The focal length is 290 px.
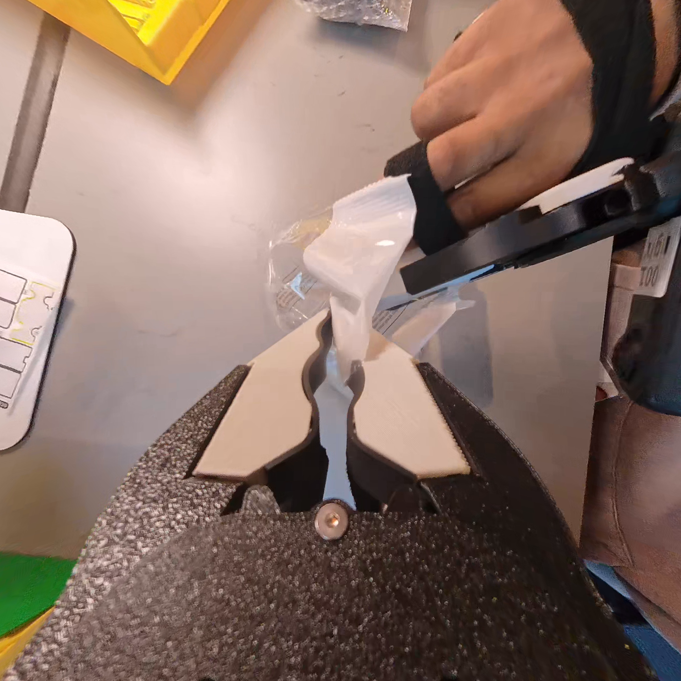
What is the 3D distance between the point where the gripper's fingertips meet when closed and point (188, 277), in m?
0.204

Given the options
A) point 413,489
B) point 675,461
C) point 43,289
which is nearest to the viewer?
point 413,489

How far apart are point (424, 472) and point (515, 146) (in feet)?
0.453

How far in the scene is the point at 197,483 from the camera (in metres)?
0.062

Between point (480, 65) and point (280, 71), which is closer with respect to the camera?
point (480, 65)

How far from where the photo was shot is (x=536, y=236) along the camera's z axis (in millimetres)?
111

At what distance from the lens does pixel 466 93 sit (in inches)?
4.87

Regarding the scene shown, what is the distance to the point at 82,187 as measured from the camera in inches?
11.36

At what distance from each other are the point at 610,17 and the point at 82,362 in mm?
410

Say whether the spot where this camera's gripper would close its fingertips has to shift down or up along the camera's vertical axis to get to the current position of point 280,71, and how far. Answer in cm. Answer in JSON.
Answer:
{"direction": "up", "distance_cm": 26.3}

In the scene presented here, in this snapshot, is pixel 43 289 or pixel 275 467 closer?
pixel 275 467

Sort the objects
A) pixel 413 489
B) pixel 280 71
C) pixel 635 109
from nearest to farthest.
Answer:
pixel 413 489 → pixel 635 109 → pixel 280 71

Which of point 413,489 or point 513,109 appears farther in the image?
point 513,109

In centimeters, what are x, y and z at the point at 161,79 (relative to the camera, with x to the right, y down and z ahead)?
(-18.0, -26.3, 28.8)

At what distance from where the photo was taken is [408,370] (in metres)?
0.094

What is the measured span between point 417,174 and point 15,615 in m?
0.377

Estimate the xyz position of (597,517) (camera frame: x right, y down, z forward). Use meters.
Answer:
(0.241, 0.166, 0.268)

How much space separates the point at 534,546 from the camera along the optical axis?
0.052 meters

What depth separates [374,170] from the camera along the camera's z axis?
287 mm

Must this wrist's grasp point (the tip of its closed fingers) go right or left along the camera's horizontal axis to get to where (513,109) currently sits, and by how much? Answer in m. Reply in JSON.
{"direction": "right", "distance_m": 0.070}

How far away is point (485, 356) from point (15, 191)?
0.497m

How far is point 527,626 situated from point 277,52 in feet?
1.427

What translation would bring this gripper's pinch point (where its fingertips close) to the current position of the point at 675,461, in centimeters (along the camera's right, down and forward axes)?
(25.7, 10.7, 6.6)

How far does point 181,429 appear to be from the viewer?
74mm

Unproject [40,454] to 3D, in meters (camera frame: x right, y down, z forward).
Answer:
(-0.284, 0.108, 0.270)

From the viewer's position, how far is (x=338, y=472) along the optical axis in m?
0.268

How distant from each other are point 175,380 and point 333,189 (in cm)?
24.3
